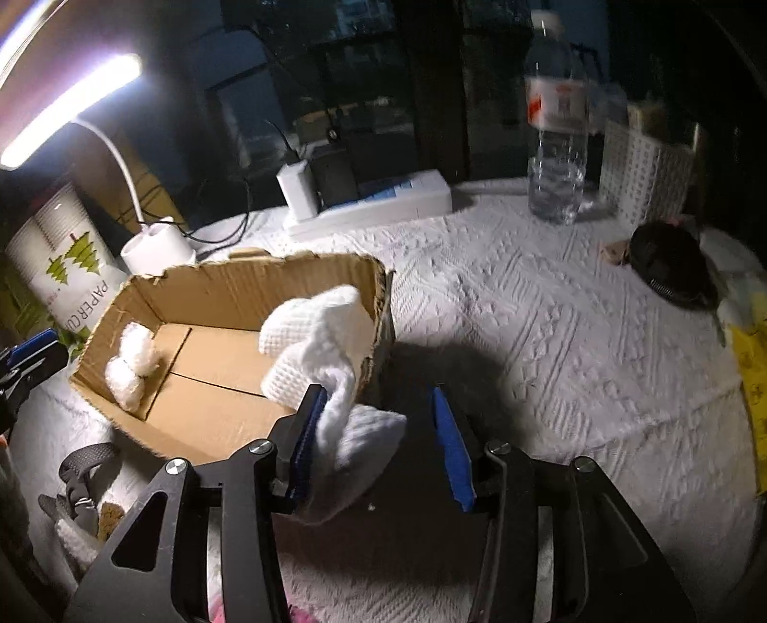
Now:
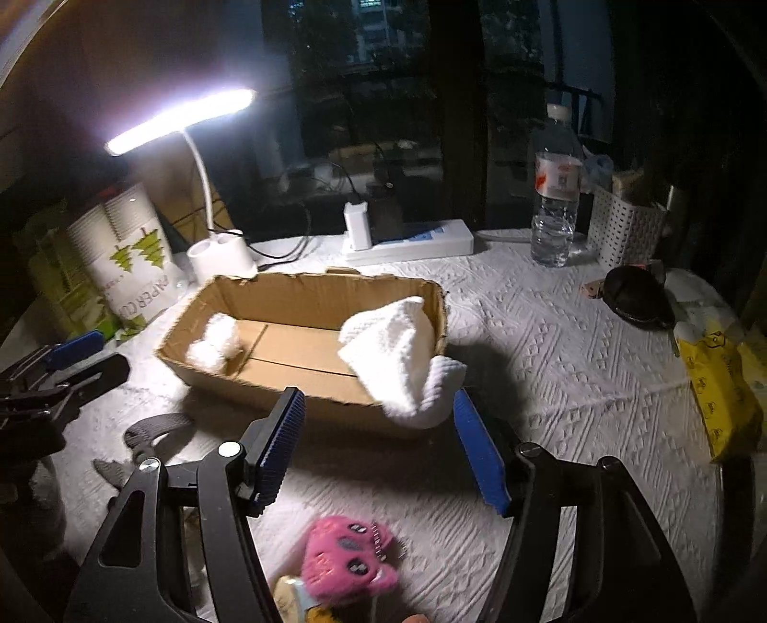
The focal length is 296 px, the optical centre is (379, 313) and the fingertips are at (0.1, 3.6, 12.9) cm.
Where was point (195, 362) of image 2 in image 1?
[110, 384]
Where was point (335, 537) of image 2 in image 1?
out of view
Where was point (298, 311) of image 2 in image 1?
[216, 310]
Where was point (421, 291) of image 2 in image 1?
[354, 272]
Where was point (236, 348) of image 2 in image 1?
[150, 364]
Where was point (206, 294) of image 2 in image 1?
[123, 300]
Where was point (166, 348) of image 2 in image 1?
[81, 370]
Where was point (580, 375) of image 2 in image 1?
[608, 387]
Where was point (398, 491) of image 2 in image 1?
[325, 571]
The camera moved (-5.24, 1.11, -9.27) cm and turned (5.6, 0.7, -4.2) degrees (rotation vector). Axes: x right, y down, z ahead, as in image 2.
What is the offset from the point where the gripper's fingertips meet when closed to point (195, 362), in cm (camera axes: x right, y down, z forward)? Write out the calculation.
In image 1: (110, 384)
Lens distortion: too large to triangulate
Depth by eye: about 25.3 cm
Right of the camera: about -18.5 cm
Down from the camera: about 4.9 cm
Offset = (right, down, depth) - fingertips = (-18.5, 4.9, 25.3) - (0.1, 3.6, 12.9) = (-18.6, 1.3, 12.4) cm
Between the fingers? no
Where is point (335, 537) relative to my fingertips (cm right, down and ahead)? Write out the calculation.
In image 1: out of view, so can't triangulate
Depth by eye: about 13.6 cm
Right of the camera: about -2.6 cm
Down from the camera: about 13.3 cm
Offset = (right, down, depth) - fingertips = (-2.6, 13.3, 13.6) - (0.1, 3.6, 12.9) = (-2.7, 9.7, 0.7) cm
Between the fingers? no
